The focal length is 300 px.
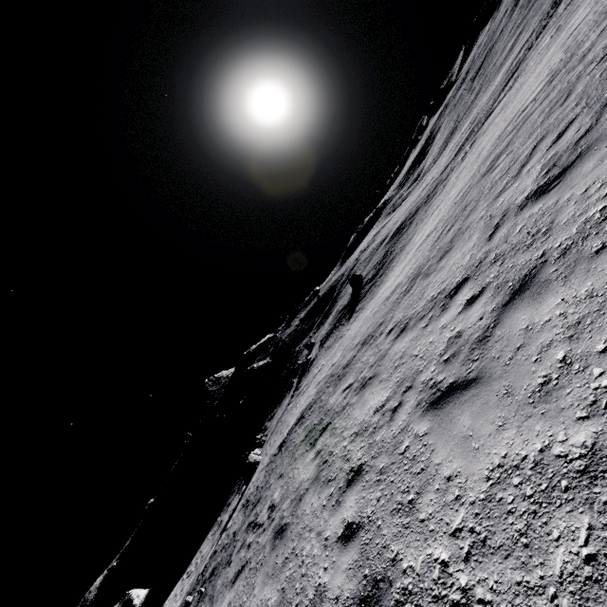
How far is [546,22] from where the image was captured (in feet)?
67.9

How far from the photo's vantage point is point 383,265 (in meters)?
24.7

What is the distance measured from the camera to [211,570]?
44.3 feet

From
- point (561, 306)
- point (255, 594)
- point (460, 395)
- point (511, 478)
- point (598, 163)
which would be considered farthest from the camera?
point (255, 594)

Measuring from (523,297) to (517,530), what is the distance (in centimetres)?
272

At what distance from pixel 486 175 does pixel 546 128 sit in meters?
2.86

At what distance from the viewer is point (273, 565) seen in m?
6.30

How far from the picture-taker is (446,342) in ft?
16.8

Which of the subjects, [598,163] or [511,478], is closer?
[511,478]

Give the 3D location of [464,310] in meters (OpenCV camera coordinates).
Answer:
(2.79, 0.12, 5.26)

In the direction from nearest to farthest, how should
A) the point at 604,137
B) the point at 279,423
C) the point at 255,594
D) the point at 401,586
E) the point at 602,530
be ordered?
the point at 602,530, the point at 401,586, the point at 604,137, the point at 255,594, the point at 279,423

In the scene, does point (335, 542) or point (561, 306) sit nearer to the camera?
point (561, 306)

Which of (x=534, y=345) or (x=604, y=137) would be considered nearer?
(x=534, y=345)

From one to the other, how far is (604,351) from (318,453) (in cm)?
720

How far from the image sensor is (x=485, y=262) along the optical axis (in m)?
5.73

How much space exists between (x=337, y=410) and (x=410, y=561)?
20.9 ft

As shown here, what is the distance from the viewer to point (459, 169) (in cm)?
1916

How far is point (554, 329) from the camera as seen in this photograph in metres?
3.06

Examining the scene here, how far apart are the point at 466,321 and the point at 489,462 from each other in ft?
8.60

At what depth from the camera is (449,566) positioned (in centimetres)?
254

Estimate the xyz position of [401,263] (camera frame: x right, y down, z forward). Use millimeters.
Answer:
(5827, -2393, 18016)

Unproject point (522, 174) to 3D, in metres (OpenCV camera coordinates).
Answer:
(4.91, -2.91, 6.82)

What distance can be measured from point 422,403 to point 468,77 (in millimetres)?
68143
